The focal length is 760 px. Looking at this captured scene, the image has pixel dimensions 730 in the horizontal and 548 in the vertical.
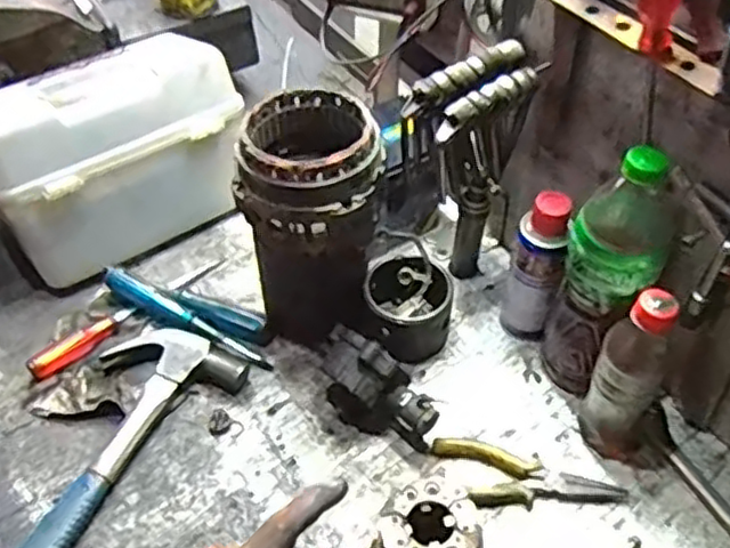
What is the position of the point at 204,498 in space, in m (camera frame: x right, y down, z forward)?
(-0.141, 0.197, 0.680)

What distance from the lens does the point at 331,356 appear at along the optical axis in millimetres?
703

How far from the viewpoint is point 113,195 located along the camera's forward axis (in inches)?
31.76

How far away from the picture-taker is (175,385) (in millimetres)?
737

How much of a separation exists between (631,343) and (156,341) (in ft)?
1.459

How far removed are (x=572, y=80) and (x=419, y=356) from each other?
0.308 metres

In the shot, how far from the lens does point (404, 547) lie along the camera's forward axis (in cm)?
53.6

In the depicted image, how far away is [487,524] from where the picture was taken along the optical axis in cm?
66.2

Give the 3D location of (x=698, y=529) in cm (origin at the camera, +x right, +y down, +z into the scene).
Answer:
(28.8, 21.9, 66.0)

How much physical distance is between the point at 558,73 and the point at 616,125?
6.6 cm

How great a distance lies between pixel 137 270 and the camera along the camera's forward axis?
0.854m

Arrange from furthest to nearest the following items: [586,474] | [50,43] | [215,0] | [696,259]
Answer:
[215,0], [50,43], [586,474], [696,259]

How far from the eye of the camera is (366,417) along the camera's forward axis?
719 millimetres

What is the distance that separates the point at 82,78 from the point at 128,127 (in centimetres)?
9.2

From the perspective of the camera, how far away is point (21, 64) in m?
0.878

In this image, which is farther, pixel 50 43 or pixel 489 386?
pixel 50 43

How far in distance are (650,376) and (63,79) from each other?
65.8cm

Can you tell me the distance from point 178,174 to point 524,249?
38.8cm

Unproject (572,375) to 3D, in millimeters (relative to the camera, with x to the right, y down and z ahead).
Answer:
(201, 98, 739)

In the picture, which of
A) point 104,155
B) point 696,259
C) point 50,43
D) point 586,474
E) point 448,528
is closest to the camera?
point 448,528

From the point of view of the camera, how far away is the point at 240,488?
0.687 meters

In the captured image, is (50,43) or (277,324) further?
(50,43)

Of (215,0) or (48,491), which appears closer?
(48,491)
